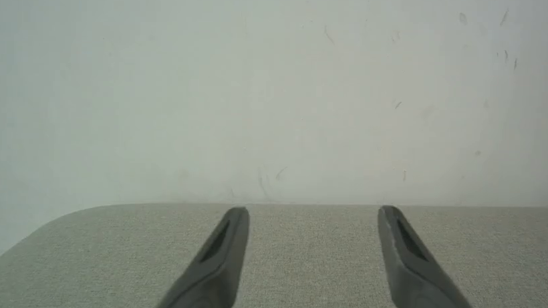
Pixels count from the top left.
Prompt: Give the depth of the point at (105, 129) relative to the camera. Answer in m. A rough figure will do.
Response: Depth: 0.64 meters.

Prompt: Please compute the straight-line distance between the point at (540, 192) and the point at (323, 149). Answer in m. A rough figure will do.
Response: Estimated: 0.42 meters.

Prompt: In this picture, how far from the camera is the point at (14, 151) in m? A rough figure will do.
Response: The point at (14, 151) sits about 0.69 meters away.

Prompt: I need the actual distance from the point at (105, 129) to the point at (417, 35), not the on-screen one. Answer in m. A rough figure will do.
Response: It's about 0.56 meters.

Prompt: How far does the camera sit from the point at (323, 149) in m? A rough figure will do.
Response: 0.59 meters or so.

